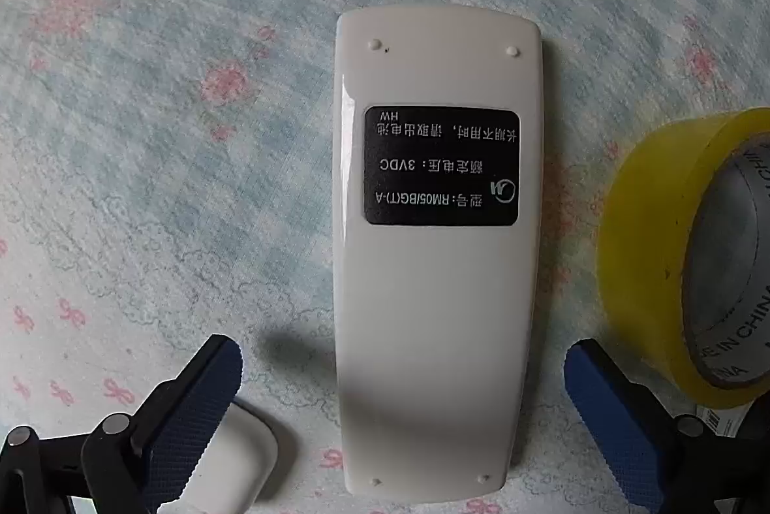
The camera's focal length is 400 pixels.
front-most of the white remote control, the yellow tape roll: The white remote control.
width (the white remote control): 0.053 m.
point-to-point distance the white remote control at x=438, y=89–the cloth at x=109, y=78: 0.114 m.
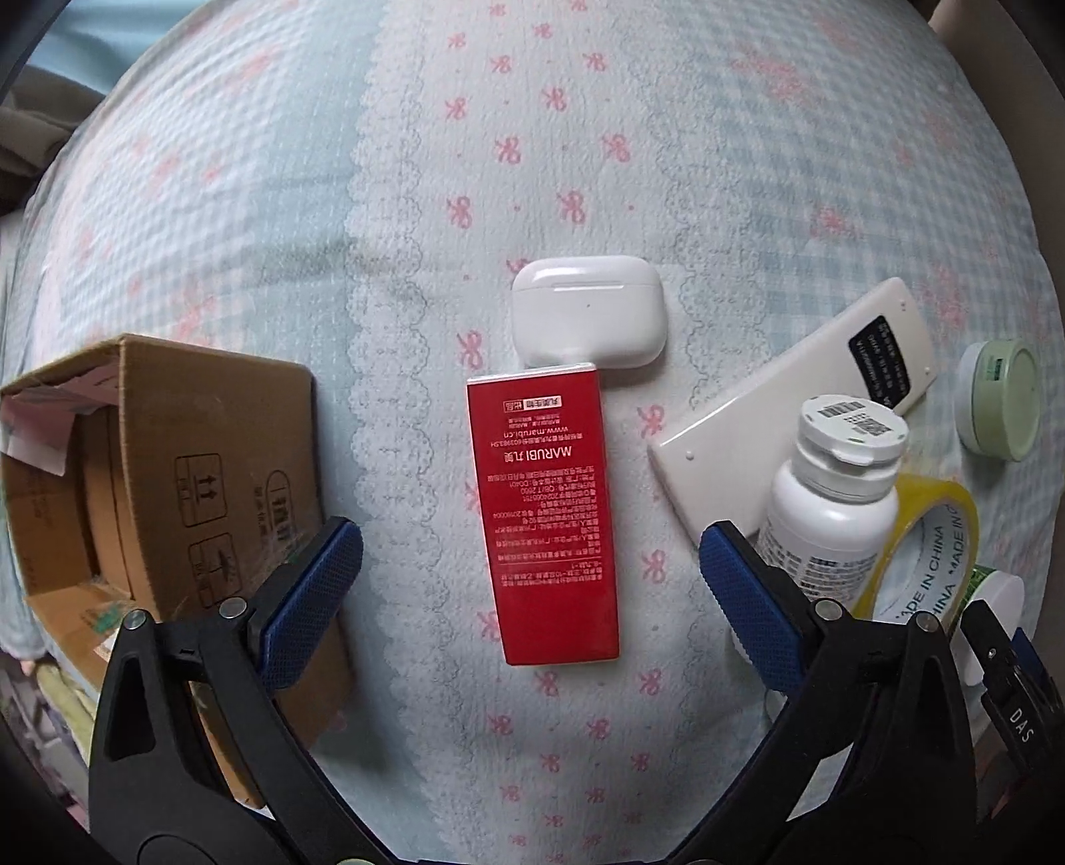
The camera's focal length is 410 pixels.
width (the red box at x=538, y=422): 0.039 m.
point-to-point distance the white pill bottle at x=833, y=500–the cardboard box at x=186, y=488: 0.190 m.
